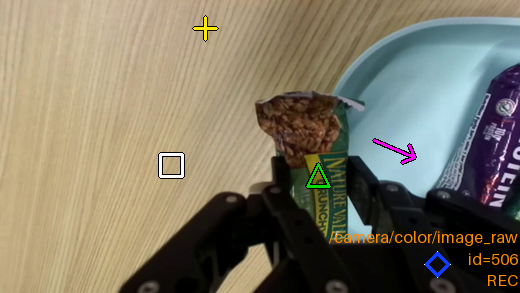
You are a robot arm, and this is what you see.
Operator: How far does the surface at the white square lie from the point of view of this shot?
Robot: 25 cm
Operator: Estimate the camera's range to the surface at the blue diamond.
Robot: 8 cm
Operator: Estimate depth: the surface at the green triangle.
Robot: 15 cm
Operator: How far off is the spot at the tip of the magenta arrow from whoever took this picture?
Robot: 21 cm
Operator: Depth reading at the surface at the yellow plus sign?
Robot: 21 cm
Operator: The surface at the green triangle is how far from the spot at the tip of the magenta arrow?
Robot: 10 cm
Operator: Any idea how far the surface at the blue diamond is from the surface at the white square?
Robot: 22 cm
